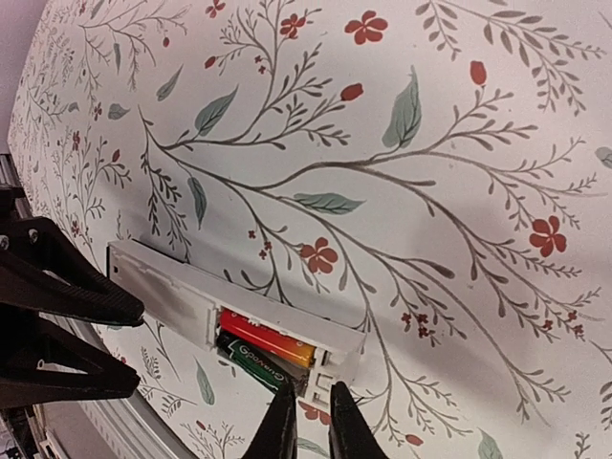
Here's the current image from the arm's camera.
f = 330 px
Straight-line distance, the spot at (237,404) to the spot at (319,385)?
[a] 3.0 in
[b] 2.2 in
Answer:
a
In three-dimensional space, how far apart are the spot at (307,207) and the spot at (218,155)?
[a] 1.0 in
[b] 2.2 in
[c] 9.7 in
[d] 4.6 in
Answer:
b
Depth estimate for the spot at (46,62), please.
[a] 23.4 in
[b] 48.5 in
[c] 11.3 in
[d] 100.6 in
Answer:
c
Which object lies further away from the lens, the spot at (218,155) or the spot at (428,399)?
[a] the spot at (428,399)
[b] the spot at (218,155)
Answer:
b
